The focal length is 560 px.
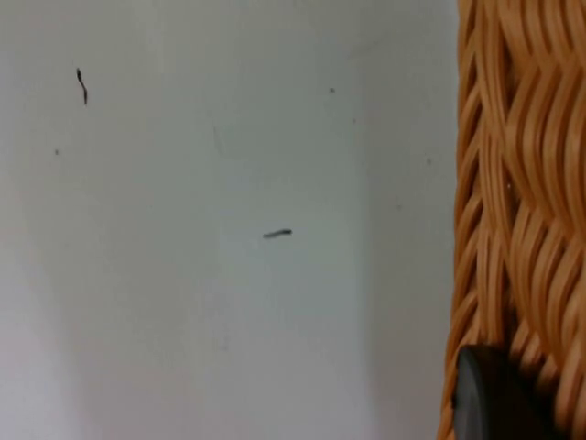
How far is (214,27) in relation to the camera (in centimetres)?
24.3

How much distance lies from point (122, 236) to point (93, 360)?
2.07 inches

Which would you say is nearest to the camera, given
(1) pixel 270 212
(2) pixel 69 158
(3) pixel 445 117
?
(2) pixel 69 158

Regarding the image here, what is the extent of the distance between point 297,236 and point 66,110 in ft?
0.37

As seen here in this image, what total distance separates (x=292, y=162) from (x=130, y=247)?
0.271 ft

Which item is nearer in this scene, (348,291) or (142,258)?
(142,258)

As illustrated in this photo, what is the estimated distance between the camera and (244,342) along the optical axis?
0.856 feet

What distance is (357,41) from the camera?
268 millimetres

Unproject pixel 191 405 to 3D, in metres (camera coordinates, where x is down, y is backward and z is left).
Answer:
(0.079, -0.253, 0.047)

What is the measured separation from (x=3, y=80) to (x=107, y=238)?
71mm

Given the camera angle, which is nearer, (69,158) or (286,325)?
(69,158)

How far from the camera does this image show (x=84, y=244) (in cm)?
23.1

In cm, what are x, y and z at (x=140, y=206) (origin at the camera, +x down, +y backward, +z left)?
(-1.0, -23.8, 6.6)

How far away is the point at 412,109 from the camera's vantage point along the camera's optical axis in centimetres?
28.6

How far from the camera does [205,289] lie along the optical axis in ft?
0.83

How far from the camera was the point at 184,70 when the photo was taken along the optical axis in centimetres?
24.1

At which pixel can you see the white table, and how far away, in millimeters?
(230, 230), 254 millimeters

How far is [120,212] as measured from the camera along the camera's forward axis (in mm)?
235
